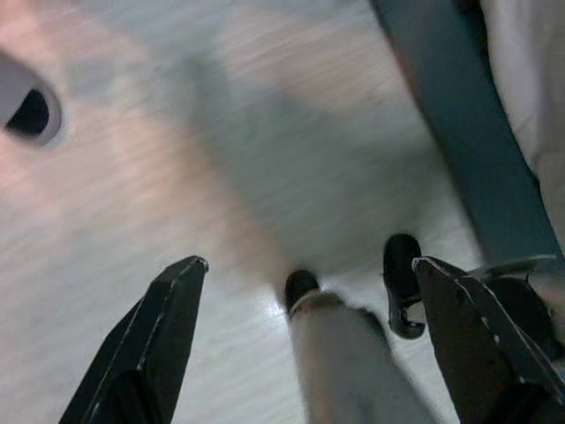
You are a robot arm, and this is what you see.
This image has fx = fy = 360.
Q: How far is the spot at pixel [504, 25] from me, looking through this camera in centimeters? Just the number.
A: 36.8
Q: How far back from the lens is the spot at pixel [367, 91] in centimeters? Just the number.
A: 66.6
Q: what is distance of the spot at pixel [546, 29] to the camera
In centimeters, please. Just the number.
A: 33.4
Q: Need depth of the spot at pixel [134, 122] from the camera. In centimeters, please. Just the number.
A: 64.4
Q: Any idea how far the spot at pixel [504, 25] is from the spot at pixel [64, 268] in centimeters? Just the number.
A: 72.2
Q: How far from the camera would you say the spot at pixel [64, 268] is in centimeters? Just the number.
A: 62.1
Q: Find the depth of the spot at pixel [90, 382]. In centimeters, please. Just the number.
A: 6.4
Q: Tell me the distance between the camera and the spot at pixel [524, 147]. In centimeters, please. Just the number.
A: 41.4
